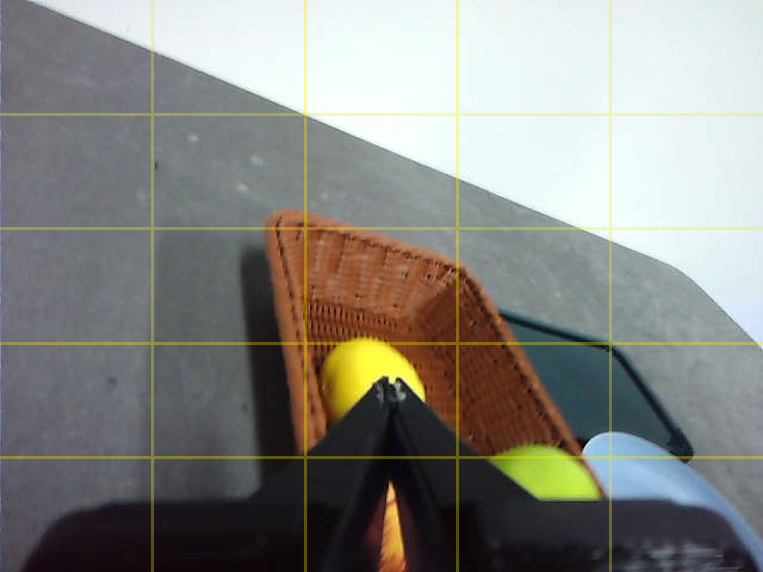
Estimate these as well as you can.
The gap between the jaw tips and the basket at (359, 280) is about 12.3 inches.
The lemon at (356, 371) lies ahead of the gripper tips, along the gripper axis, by 6.3 inches.
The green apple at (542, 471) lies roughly 7.5 inches from the fingertips.
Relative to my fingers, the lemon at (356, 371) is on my left.
